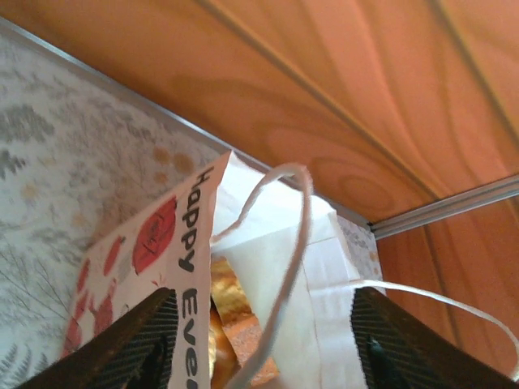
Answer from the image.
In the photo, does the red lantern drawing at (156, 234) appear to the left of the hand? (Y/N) Y
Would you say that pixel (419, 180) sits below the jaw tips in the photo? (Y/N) N.
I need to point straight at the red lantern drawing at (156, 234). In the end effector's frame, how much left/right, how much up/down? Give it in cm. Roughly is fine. Move 7 centimetres to the left and 5 centimetres down.
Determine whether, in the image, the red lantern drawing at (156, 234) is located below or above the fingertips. The red lantern drawing at (156, 234) appears above the fingertips in the image.
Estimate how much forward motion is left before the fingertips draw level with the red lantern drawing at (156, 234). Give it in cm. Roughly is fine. 11 centimetres from the fingertips.
